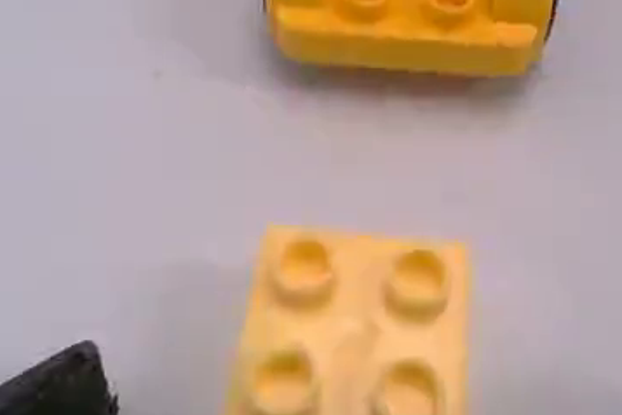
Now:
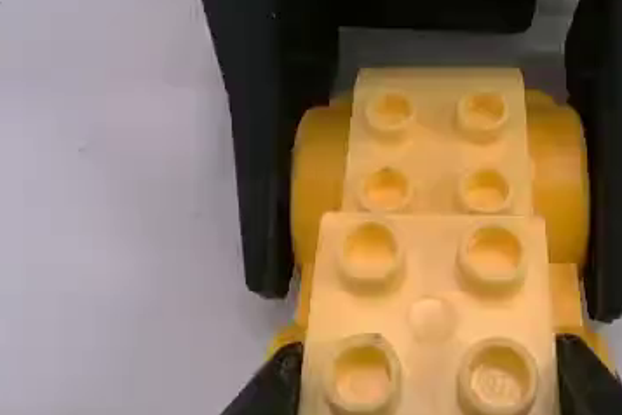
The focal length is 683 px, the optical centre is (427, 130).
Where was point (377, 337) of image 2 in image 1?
moved
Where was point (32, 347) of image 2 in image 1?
out of view
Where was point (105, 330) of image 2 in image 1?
out of view
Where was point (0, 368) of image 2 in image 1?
out of view
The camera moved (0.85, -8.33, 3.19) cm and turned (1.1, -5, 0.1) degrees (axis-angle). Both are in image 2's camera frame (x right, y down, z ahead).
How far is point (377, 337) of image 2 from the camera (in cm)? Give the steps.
In image 1: it moved, so can't triangulate
Depth by eye ≈ 8.3 cm
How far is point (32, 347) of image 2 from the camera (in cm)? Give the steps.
In image 1: out of view, so can't triangulate
Depth by eye ≈ 13.9 cm
